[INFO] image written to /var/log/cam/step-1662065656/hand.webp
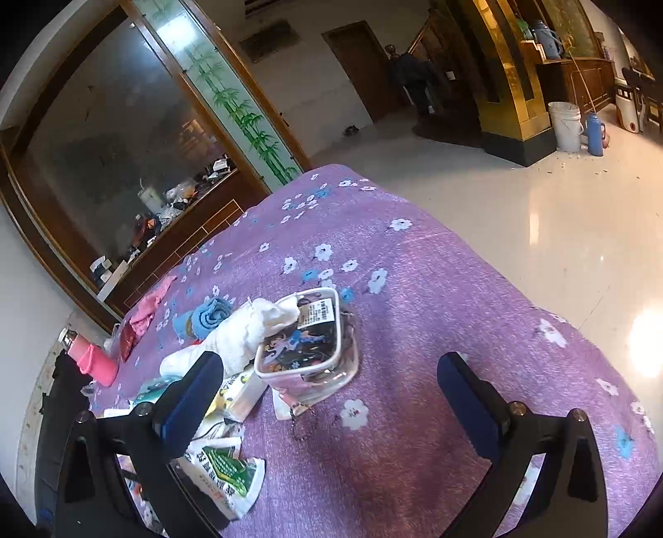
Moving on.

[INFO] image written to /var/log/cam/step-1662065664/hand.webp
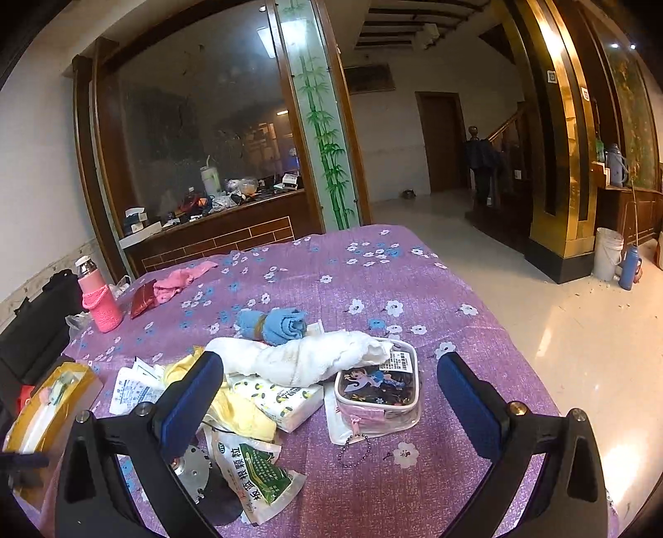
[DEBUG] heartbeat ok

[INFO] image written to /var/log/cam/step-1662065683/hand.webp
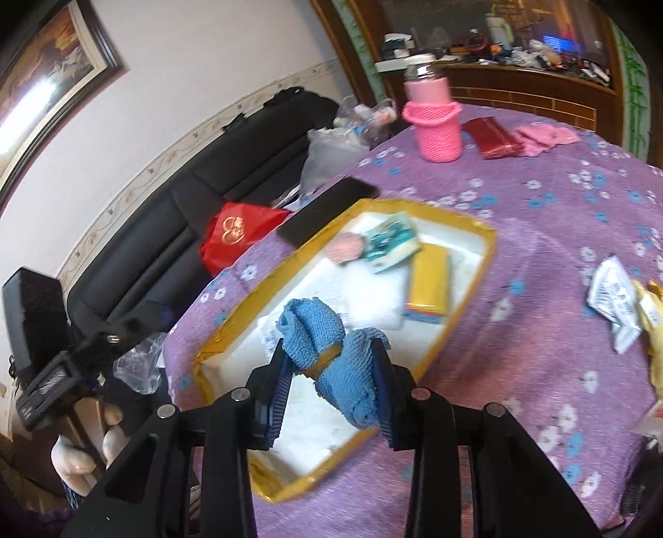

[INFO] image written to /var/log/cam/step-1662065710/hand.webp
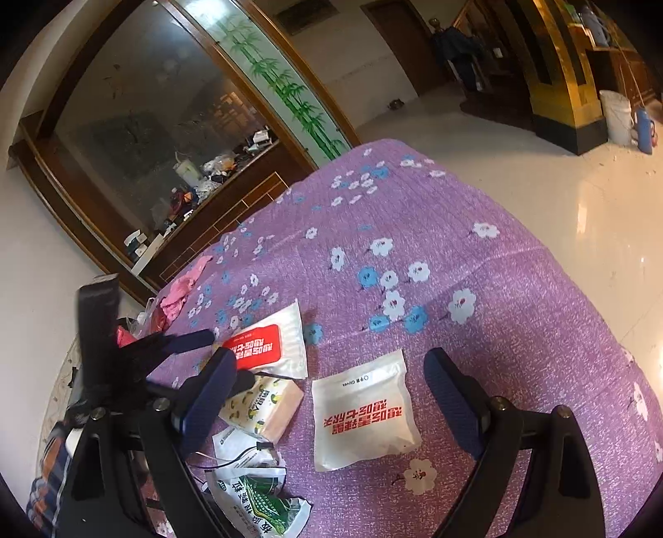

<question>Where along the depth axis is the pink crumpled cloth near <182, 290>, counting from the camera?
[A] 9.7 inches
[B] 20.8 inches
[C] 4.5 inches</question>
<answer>B</answer>
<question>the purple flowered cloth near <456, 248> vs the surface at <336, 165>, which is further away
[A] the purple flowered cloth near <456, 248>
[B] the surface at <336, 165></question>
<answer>B</answer>
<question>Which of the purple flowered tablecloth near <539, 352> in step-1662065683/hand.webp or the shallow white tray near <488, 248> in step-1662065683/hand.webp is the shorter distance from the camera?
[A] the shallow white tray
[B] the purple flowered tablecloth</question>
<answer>B</answer>
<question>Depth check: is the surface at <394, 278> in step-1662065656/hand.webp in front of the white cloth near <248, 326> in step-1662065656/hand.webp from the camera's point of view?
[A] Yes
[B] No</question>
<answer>B</answer>
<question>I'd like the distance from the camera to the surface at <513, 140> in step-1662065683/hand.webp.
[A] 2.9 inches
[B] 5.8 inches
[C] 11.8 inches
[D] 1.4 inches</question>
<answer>C</answer>
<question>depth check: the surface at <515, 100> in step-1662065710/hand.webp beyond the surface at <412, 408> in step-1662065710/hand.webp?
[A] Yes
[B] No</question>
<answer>A</answer>
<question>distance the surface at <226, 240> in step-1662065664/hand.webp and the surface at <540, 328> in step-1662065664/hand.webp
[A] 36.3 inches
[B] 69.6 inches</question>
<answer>B</answer>
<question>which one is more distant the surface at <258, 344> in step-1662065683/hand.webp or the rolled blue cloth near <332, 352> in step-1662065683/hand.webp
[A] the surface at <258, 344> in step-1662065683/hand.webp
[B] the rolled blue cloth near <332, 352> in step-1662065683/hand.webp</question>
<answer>A</answer>
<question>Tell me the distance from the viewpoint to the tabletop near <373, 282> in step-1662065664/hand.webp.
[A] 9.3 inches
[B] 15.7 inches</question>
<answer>B</answer>
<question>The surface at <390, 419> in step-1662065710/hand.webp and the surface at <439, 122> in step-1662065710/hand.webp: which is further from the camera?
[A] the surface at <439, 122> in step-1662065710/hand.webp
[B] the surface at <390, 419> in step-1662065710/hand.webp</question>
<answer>A</answer>
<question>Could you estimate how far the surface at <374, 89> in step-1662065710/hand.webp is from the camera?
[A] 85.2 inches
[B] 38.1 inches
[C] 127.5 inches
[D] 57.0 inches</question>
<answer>C</answer>
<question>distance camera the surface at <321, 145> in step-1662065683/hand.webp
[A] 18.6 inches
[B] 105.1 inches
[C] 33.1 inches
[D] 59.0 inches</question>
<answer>C</answer>
